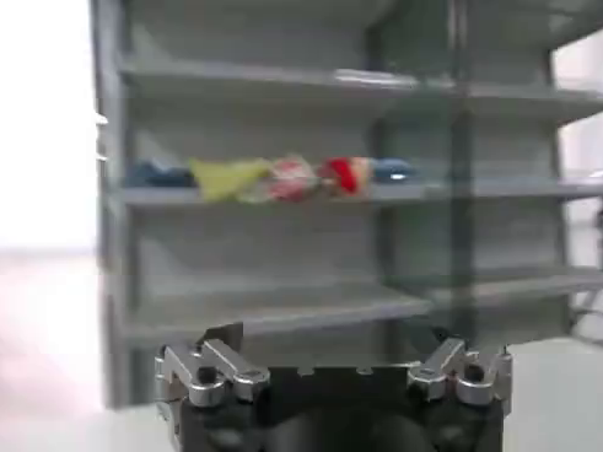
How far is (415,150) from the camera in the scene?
4.383 ft

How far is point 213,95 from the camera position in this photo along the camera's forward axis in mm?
1257

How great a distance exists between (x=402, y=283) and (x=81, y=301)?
1.189 meters

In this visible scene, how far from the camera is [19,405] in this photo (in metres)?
1.463

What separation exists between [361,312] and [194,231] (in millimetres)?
636

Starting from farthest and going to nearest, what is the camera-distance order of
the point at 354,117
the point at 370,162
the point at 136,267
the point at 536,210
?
the point at 536,210 > the point at 354,117 > the point at 136,267 > the point at 370,162

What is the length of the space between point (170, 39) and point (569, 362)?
1.471 meters

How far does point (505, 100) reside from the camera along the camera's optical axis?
1.373 m

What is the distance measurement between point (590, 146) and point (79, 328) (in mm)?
2550

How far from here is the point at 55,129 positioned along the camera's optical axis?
148.0 cm

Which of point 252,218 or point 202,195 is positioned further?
point 252,218

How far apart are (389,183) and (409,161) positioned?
0.146m

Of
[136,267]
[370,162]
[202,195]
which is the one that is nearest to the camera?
[202,195]

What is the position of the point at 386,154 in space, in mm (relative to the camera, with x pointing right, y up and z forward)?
(317, 268, 1518)

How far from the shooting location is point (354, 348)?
1.542 m

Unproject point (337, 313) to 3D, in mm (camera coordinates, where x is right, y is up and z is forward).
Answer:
(102, -252, 1159)

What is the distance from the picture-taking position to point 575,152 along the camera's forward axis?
2073 mm

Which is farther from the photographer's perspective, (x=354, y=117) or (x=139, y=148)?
(x=354, y=117)

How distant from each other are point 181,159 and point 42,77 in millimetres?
606

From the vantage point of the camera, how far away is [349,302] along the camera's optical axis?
4.167 ft

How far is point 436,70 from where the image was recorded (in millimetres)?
1220

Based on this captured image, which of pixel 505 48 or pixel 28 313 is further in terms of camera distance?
pixel 505 48

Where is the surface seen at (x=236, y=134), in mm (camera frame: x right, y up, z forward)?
(-234, 329, 1468)
